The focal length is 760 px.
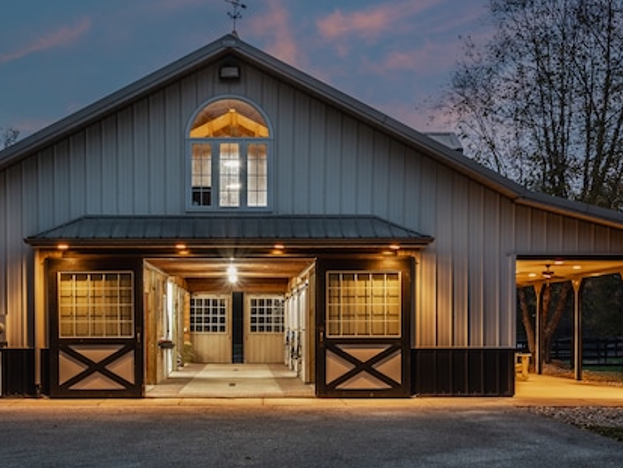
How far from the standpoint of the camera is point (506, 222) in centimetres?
1382

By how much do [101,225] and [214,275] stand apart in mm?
8085

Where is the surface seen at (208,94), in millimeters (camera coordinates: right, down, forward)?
(-1888, -2566, 13766)

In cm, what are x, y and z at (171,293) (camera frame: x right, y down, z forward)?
(-354, 150, 1895)

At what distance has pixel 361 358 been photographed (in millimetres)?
13393

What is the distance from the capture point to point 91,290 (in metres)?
13.2

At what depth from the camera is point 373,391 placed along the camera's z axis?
13407 millimetres

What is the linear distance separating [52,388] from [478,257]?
7.90 metres

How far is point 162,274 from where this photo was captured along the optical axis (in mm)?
17287

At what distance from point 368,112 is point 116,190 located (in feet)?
15.6

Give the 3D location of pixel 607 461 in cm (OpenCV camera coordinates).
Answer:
(318, 244, 833)

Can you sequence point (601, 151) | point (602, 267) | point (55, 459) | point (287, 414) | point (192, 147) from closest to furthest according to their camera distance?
point (55, 459), point (287, 414), point (192, 147), point (602, 267), point (601, 151)

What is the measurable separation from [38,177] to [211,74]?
366 cm

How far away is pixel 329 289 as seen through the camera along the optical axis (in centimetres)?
1344

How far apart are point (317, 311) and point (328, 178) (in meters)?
2.43

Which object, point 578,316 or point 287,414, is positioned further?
point 578,316

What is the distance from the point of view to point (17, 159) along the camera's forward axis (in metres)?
13.3

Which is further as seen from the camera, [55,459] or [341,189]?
[341,189]

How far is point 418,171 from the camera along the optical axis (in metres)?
13.9

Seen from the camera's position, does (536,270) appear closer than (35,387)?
No

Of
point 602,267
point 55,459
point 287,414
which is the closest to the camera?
point 55,459

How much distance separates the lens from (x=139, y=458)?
27.0ft

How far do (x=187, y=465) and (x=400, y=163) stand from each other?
7.67 m
